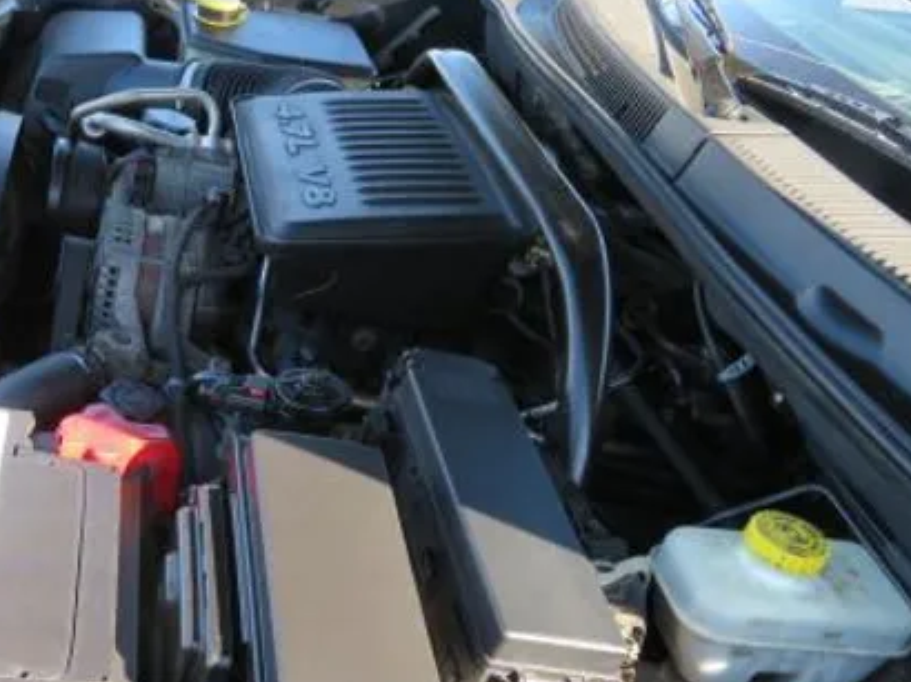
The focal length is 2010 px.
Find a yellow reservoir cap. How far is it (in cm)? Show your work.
Position in the image: (787, 543)
Edge pixels: (747, 523), (827, 563)
Apparent size = sqrt((827 - 747)^2 + (563 - 523)^2) = 89 px
Real size: about 5.5 cm
Distance from the camera = focal length * real size / apparent size = 2010 * 5.5 / 89 = 124.2 cm
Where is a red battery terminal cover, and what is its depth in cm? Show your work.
Position in the image: (125, 449)
Edge pixels: (65, 418), (178, 478)
Apparent size = sqrt((178 - 65)^2 + (478 - 418)^2) = 128 px
Real size: about 9.0 cm
Distance from the camera = focal length * real size / apparent size = 2010 * 9.0 / 128 = 141.3 cm
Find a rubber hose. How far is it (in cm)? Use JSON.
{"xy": [45, 387], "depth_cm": 155.7}
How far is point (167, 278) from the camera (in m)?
1.680
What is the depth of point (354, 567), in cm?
124.2
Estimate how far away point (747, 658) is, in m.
1.246
